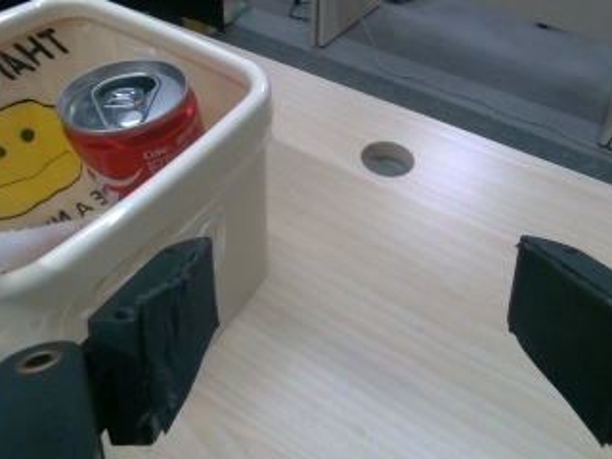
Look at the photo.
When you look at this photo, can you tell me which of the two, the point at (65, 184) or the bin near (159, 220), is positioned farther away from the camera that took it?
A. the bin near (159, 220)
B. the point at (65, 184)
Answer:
B
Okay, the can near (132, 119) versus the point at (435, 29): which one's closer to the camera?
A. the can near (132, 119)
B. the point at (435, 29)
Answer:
A
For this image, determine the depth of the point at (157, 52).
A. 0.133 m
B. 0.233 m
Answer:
B
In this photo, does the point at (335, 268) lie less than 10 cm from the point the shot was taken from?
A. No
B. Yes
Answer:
A
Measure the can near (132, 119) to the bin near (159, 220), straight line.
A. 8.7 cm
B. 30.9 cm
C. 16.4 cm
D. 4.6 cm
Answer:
D
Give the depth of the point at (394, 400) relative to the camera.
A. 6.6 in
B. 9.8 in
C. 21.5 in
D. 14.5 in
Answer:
B
